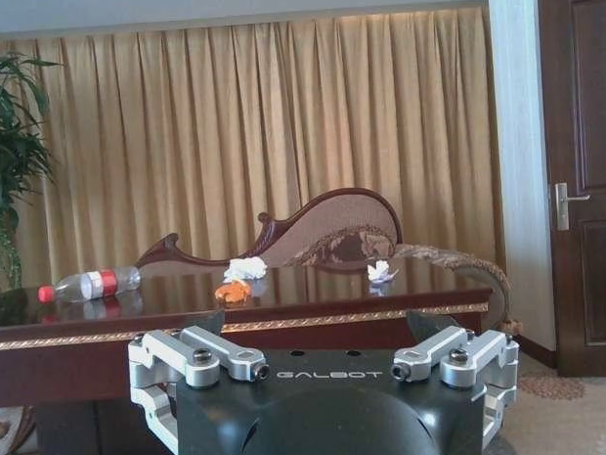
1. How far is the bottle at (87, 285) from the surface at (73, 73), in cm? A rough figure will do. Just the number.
255
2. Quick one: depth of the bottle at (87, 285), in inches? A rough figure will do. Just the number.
33
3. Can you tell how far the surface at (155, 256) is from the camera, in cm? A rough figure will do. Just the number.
227
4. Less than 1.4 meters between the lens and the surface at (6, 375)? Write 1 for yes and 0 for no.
1
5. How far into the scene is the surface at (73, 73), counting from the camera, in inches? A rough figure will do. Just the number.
107
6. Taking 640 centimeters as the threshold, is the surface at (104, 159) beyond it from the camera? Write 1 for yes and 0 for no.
0
